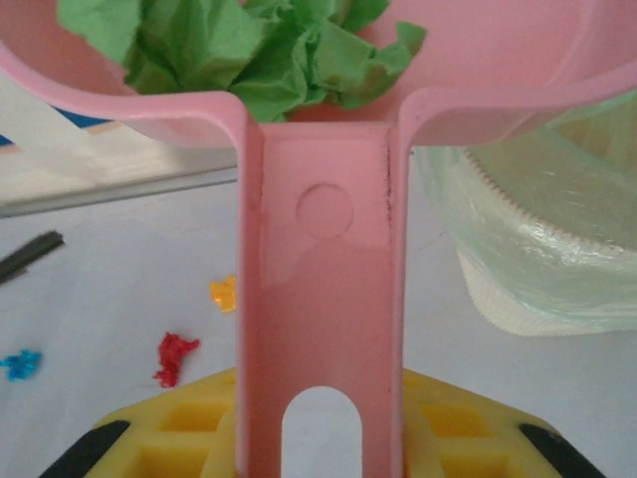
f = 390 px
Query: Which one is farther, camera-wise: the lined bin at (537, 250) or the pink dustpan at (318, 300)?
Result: The lined bin.
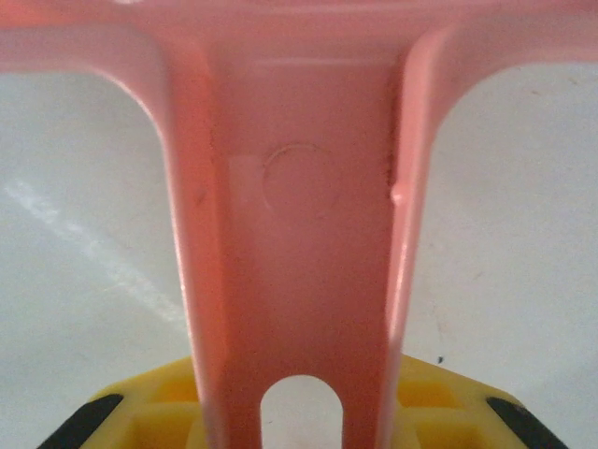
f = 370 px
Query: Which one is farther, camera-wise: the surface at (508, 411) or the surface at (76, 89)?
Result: The surface at (76, 89).
